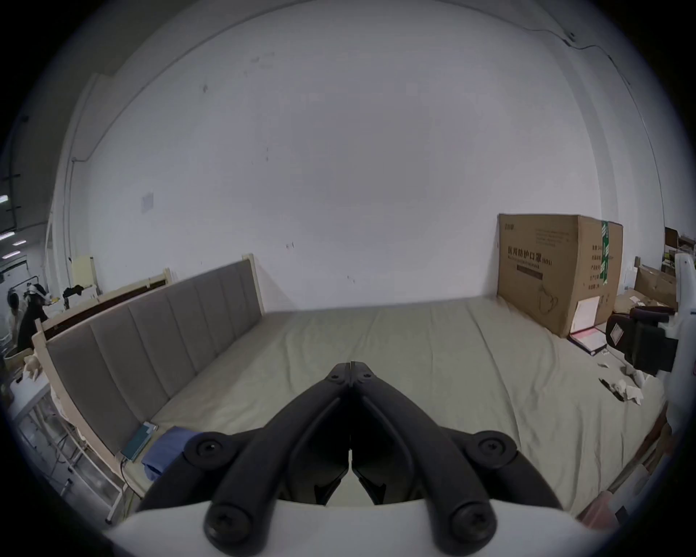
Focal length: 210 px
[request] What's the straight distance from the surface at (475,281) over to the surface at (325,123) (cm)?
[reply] 128 centimetres
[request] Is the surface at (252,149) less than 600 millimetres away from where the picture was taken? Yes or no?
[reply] No
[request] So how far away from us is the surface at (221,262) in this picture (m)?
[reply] 1.22 metres
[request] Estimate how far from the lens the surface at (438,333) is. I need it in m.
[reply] 0.78 metres
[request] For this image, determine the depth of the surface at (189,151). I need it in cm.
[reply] 104 centimetres
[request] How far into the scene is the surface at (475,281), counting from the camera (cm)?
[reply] 110 centimetres
